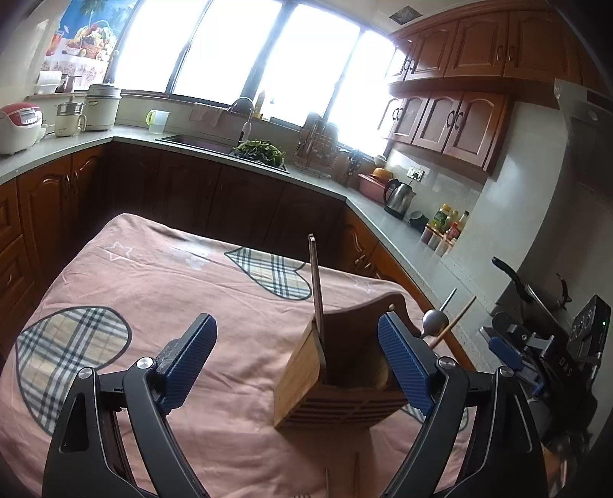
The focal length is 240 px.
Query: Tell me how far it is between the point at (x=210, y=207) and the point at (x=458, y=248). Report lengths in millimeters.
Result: 1285mm
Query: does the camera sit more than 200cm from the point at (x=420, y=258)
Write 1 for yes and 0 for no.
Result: 0
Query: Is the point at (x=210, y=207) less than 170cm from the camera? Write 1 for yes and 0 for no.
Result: 1
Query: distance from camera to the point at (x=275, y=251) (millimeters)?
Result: 1462mm
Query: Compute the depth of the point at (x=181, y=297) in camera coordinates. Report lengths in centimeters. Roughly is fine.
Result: 35cm
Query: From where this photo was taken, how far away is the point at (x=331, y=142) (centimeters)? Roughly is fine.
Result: 153cm
